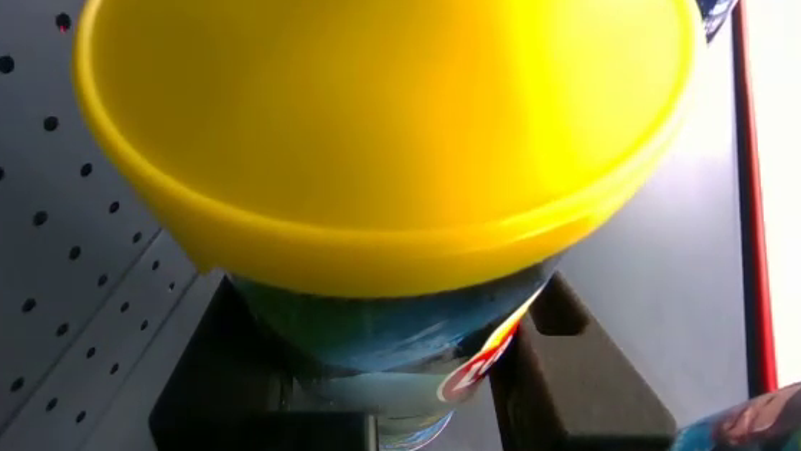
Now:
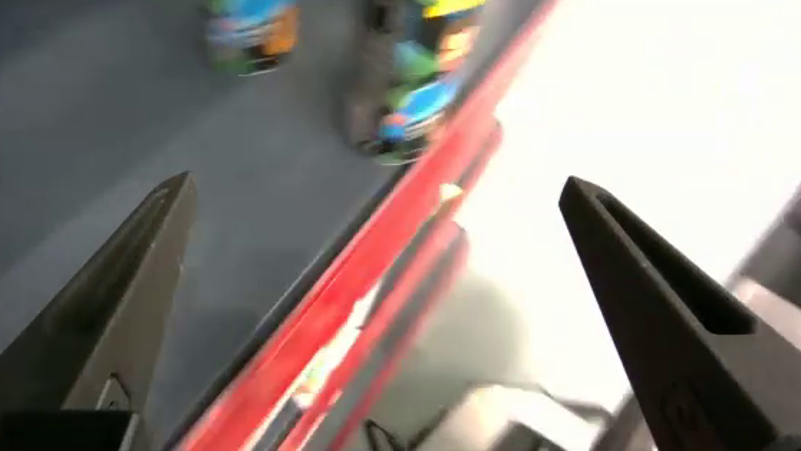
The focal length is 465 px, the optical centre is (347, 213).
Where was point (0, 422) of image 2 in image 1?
on the gripper
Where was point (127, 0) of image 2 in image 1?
[131, 368]
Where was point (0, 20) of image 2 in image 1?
out of view
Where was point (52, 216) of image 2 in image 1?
out of view
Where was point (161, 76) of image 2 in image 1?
out of view
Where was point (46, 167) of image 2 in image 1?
out of view
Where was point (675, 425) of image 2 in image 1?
on the gripper
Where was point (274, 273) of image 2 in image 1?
out of view
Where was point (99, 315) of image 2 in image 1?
on the gripper
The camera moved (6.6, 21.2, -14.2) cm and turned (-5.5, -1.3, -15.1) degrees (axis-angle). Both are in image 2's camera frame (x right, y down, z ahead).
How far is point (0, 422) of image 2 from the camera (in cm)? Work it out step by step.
Match in image 1: it moves with the camera, so can't triangulate
Depth by eye ≈ 6.2 cm
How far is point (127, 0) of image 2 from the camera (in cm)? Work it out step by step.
Match in image 1: (131, 368)
Lens distortion: small
Corrected for the turn = (131, 368) rotated by (5.5, 1.3, 15.1) degrees = (122, 261)
Shift in y = 261 - 0 = 261 px
Pixels from centre = 261 - 213 = 48 px
Depth = (focal length * move down - pixels from centre * move ahead) / shift = (465 * 21.2 - 48 * (-14.2)) / 261 = (9858 - (-681.6)) / 261 = 10539.6 / 261 = 40.4 cm
